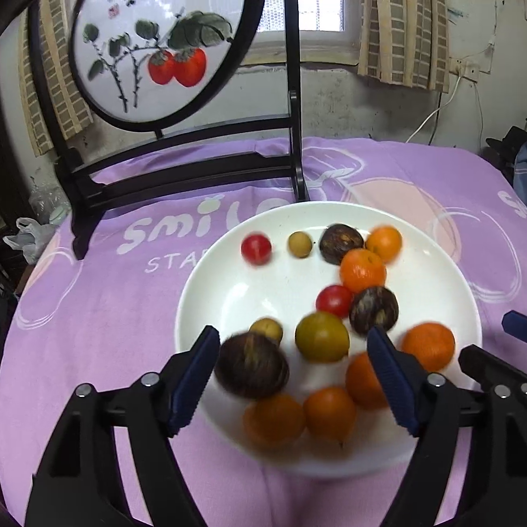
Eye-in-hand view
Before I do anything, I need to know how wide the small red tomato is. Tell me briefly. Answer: The small red tomato measures 3.0 cm across.
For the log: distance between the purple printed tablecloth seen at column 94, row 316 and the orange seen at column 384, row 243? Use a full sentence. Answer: The Euclidean distance from the purple printed tablecloth to the orange measures 31.9 cm.
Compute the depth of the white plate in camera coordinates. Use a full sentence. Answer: The distance between the lens and the white plate is 21.6 cm.
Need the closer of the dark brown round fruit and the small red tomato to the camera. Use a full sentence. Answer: Out of the dark brown round fruit and the small red tomato, closest to the camera is the dark brown round fruit.
